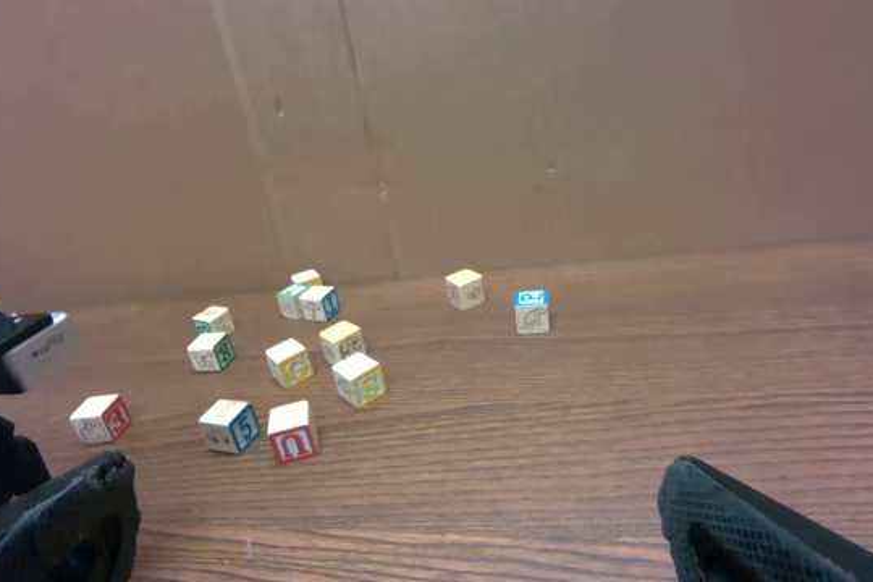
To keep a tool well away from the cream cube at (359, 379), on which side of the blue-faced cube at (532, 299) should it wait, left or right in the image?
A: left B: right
B: right
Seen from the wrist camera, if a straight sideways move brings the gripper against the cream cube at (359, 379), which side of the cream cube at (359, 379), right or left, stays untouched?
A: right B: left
B: left
